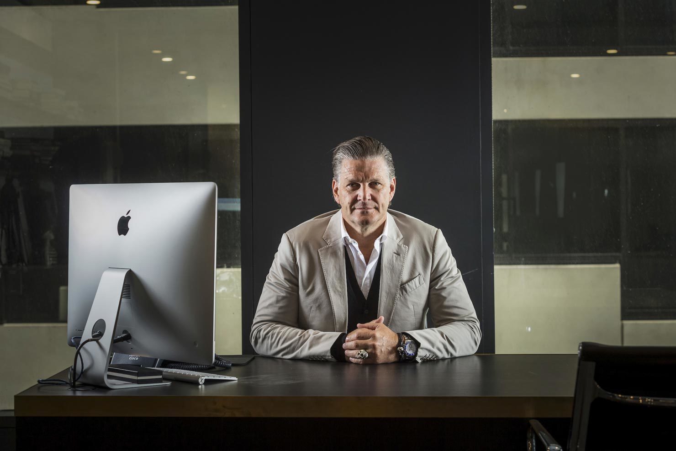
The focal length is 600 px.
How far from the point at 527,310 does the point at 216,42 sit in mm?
2639

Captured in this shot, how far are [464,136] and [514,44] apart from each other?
0.75 metres

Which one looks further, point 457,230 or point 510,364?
point 457,230

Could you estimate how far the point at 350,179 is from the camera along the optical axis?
11.0ft

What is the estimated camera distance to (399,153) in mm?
3641

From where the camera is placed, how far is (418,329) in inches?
125

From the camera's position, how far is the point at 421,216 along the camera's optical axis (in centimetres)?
362

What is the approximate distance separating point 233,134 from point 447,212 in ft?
4.71

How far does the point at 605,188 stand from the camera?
12.6 ft

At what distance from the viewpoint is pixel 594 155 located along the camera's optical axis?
12.6ft

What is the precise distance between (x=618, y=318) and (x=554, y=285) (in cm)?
46

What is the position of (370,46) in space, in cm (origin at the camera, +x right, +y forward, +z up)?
(20, 366, 109)

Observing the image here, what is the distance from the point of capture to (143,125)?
3.91 metres

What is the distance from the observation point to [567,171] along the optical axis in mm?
3846

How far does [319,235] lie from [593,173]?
1.86 m

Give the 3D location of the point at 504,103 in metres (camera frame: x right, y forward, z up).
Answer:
(1.06, 3.83, 0.78)

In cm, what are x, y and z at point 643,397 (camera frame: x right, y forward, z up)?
(70, 138, -39)

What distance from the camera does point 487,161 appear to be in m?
3.66

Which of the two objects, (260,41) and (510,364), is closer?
(510,364)

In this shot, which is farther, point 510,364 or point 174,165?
point 174,165

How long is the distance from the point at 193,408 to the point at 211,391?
0.08 m
